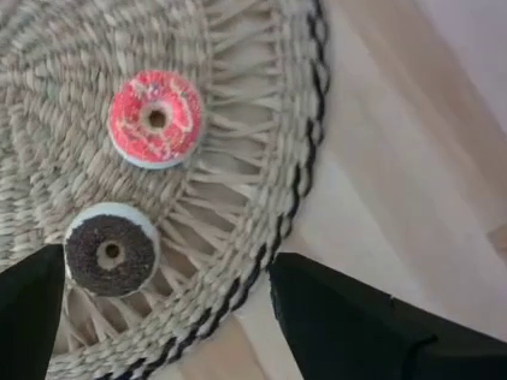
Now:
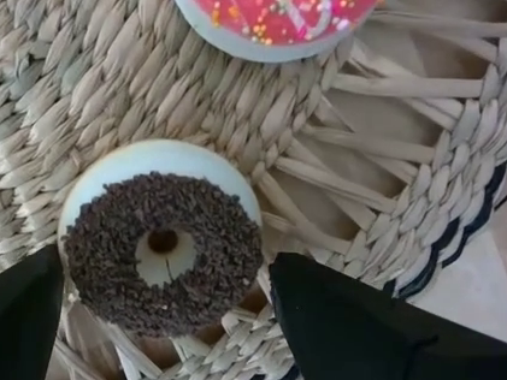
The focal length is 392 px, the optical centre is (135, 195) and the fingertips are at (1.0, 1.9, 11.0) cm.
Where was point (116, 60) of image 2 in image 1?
[92, 169]
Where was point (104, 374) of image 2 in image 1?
[86, 337]
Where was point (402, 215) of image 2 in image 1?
[234, 242]
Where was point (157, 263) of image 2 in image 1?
[109, 262]
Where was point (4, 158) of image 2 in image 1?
[39, 213]
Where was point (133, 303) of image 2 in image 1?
[94, 275]
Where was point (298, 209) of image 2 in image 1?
[182, 238]
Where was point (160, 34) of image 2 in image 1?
[111, 158]
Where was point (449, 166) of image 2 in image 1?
[252, 216]
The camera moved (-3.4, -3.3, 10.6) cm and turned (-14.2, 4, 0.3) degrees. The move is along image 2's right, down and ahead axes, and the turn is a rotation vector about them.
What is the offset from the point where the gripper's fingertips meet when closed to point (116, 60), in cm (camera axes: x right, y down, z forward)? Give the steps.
In image 1: (92, 169)
Lens distortion: small
With the camera's turn undone = (92, 169) rotated by (14.2, -4, -0.3) degrees = (61, 67)
Parallax in x = 61 - 116 = -55 px
Pixels from centre = 61 - 135 = -74 px
Depth = (focal length * move right - pixels from centre * move ahead) / parallax = (392 * (-3.4) - (-74) * 10.6) / (-55) = (-1332.8 - (-784.4)) / (-55) = -548.4 / (-55) = 10.0 cm
Right of the camera = (x - centre x) * depth / focal length = (116 - 135) * 10.0 / 392 = -0.5 cm
Down from the camera = (y - centre y) * depth / focal length = (60 - 195) * 10.0 / 392 = -3.4 cm
Offset = (right, down, depth) - fingertips = (-0.5, -3.4, 10.0) - (1.0, 1.9, 11.0) = (-1.5, -5.3, -1.0) cm
Would closing now pinch that exact spot? no
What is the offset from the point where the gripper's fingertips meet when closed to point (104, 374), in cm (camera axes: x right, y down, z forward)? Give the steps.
In image 1: (86, 337)
Lens distortion: small
With the camera's turn undone = (86, 337) rotated by (14.2, -4, -0.3) degrees = (62, 235)
Parallax in y = 235 - 374 = -139 px
Pixels from centre = 235 - 195 = 40 px
Depth = (focal length * move down - pixels from centre * move ahead) / parallax = (392 * (-3.3) - 40 * 10.6) / (-139) = (-1293.6 - 424) / (-139) = -1717.6 / (-139) = 12.4 cm
Right of the camera = (x - centre x) * depth / focal length = (104 - 135) * 12.4 / 392 = -1.0 cm
Down from the camera = (y - centre y) * depth / focal length = (374 - 195) * 12.4 / 392 = 5.7 cm
Offset = (right, down, depth) - fingertips = (-1.0, 5.7, 12.4) - (1.0, 1.9, 11.0) = (-2.0, 3.8, 1.4) cm
Would closing now pinch that exact spot? no
